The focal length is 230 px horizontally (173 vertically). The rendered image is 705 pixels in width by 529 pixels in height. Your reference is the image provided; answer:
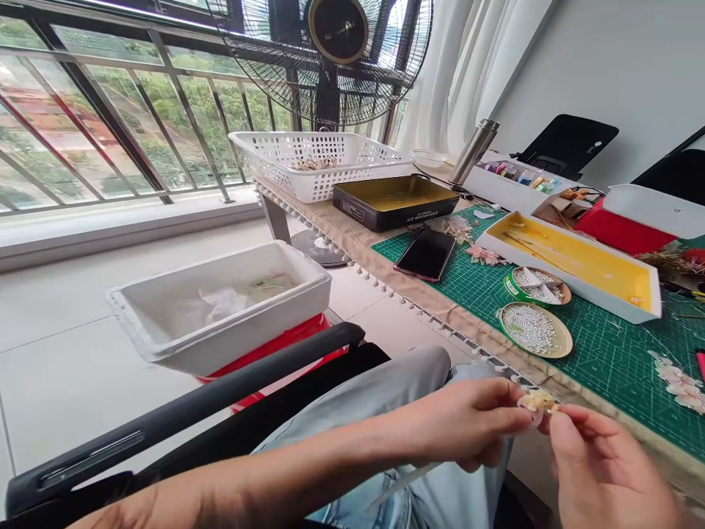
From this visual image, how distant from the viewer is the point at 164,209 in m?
1.516

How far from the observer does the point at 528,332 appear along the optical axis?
11.38 inches

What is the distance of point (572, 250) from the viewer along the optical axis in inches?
17.87

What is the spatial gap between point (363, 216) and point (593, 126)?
2.059 meters

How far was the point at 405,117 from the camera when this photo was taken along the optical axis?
170.1 centimetres

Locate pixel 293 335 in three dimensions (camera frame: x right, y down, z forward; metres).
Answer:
(-0.132, 0.218, 0.570)

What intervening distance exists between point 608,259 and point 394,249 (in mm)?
487

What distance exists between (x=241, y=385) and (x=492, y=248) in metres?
0.505

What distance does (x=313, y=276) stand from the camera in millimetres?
507

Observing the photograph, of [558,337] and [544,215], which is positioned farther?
[544,215]

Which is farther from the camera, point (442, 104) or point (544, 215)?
point (442, 104)

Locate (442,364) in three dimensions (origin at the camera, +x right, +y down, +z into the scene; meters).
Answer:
(0.194, 0.287, 0.473)

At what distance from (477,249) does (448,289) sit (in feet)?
0.460

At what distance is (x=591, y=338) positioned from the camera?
0.288 meters

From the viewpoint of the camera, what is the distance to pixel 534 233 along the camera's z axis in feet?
1.635

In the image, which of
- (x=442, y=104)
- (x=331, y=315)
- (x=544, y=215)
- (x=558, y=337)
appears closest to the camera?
(x=558, y=337)

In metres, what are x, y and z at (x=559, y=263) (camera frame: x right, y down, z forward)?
(0.433, -0.004, 0.419)

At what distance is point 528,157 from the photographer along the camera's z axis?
1.628m

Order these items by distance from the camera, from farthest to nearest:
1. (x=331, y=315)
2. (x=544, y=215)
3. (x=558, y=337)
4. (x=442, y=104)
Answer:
1. (x=442, y=104)
2. (x=331, y=315)
3. (x=544, y=215)
4. (x=558, y=337)

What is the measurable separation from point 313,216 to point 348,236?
0.344 ft

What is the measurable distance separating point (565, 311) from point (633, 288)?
0.225 m

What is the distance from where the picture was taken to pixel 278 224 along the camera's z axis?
745 millimetres
